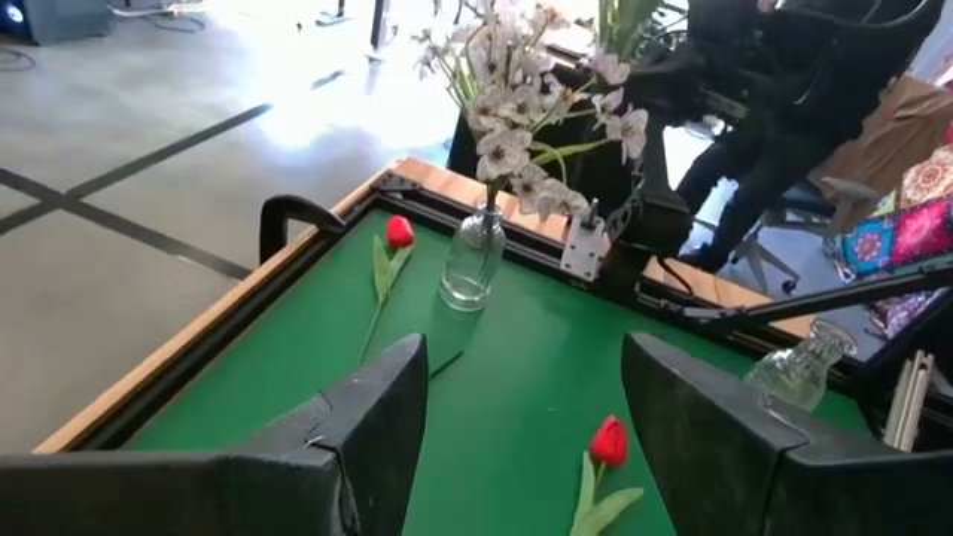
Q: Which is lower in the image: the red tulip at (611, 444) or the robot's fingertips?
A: the red tulip at (611, 444)
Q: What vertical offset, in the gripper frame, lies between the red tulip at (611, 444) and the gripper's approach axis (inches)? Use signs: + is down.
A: 9.9
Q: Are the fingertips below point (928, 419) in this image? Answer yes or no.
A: no
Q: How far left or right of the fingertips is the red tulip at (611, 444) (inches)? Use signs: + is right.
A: 4.4
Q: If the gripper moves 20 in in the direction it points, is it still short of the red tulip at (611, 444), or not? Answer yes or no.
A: no
